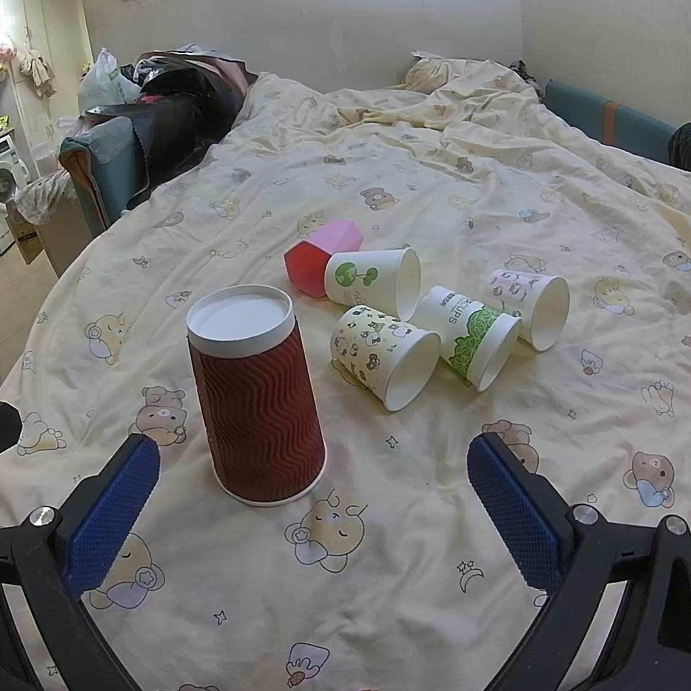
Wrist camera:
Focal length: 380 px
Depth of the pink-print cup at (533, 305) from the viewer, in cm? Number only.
27.7
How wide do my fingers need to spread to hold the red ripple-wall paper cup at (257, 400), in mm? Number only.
64
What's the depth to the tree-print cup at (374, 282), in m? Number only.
0.333
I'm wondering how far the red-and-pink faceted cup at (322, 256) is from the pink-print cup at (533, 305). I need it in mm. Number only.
210
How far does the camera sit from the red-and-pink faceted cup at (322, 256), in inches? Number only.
14.9
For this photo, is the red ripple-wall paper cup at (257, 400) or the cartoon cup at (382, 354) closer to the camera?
red ripple-wall paper cup
